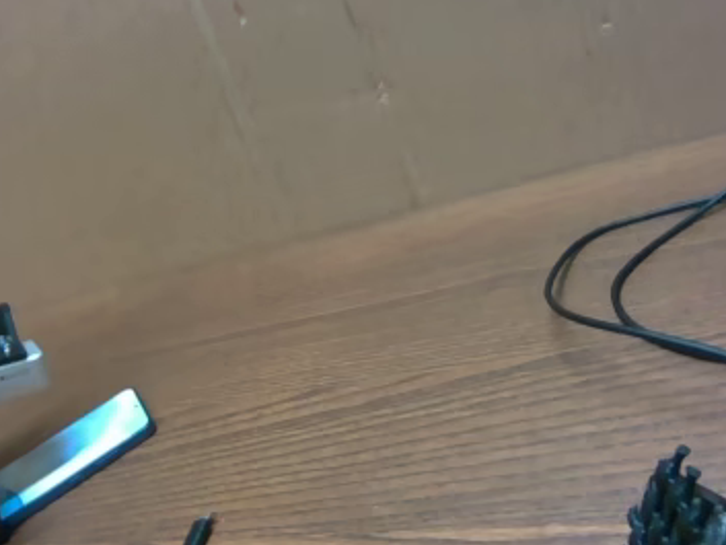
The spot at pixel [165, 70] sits sixty-four centimetres from the camera.
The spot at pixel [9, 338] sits forty-five centimetres from the camera.
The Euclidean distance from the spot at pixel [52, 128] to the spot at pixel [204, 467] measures forty-six centimetres.
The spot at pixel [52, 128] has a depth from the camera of seventy centimetres.
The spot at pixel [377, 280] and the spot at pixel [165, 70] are thirty centimetres apart.
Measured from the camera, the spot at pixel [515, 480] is thirty-three centimetres away.
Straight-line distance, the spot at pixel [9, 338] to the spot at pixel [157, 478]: fourteen centimetres.
